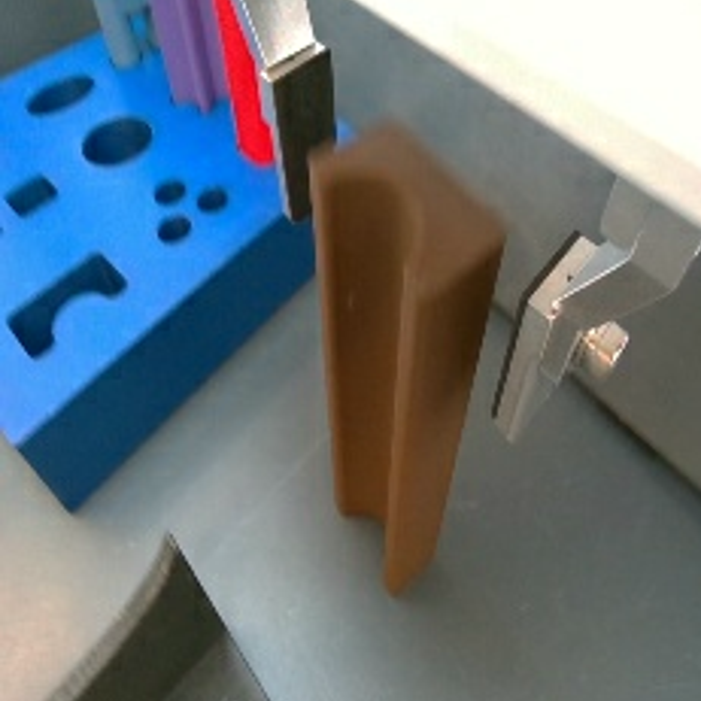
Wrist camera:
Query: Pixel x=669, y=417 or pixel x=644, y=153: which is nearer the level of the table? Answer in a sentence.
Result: The one that's lower is pixel x=669, y=417.
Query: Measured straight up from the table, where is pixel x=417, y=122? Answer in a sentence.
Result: Relative to the table, the height of pixel x=417, y=122 is 4 centimetres.
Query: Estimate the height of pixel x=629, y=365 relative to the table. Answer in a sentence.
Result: Relative to the table, the height of pixel x=629, y=365 is 2 centimetres.
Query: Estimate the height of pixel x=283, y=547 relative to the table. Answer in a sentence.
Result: Measured up from the table, pixel x=283, y=547 is at 0 centimetres.
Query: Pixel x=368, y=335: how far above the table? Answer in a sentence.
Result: Relative to the table, the height of pixel x=368, y=335 is 10 centimetres.
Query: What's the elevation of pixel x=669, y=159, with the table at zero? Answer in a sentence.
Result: Measured up from the table, pixel x=669, y=159 is at 18 centimetres.
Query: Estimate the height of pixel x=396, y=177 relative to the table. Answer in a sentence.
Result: Relative to the table, the height of pixel x=396, y=177 is 15 centimetres.
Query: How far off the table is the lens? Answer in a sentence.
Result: The lens's height over the table is 22 centimetres.
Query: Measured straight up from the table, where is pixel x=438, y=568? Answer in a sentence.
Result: Relative to the table, the height of pixel x=438, y=568 is 0 centimetres.
